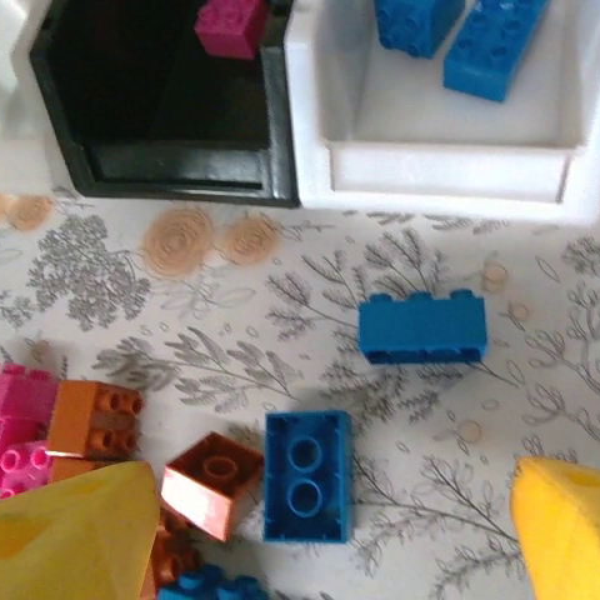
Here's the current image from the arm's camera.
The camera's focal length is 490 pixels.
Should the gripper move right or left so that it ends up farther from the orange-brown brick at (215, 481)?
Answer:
Right
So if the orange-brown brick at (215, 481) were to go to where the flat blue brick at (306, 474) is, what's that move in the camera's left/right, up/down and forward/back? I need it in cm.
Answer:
Right: 3.5 cm / up: 0.3 cm / forward: 0.0 cm
